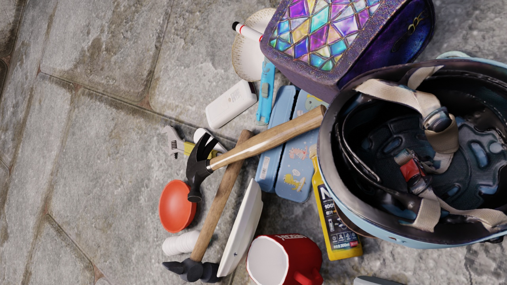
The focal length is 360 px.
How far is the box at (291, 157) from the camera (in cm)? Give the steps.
Edge pixels: (305, 91), (279, 197)
Actual size ≈ 20.0 cm
Size in pixels = √((305 - 279)² + (197 - 91)²) = 109 px
Depth = focal length · actual size / size in pixels = 360 · 20.0 / 109 = 66.1 cm
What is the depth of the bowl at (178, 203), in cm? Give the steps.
Edge pixels: (177, 179), (177, 232)
Actual size ≈ 12.4 cm
Size in pixels = 232 - 179 = 53 px
Depth = focal length · actual size / size in pixels = 360 · 12.4 / 53 = 84.2 cm
